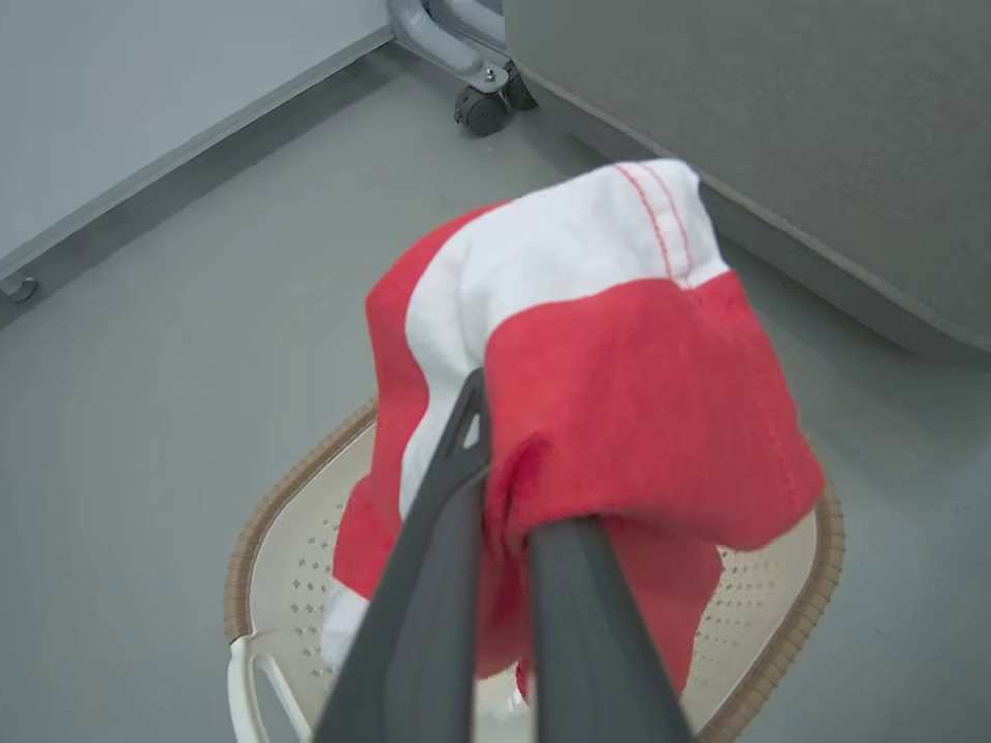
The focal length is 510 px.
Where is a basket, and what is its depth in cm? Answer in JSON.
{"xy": [779, 579], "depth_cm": 25.5}
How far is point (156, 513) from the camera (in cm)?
45.7
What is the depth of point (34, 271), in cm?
63.4
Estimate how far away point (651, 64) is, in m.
0.38
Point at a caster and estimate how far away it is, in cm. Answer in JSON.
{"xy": [481, 106], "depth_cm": 60.5}
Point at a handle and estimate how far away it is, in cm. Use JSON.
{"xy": [252, 653], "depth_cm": 24.7}
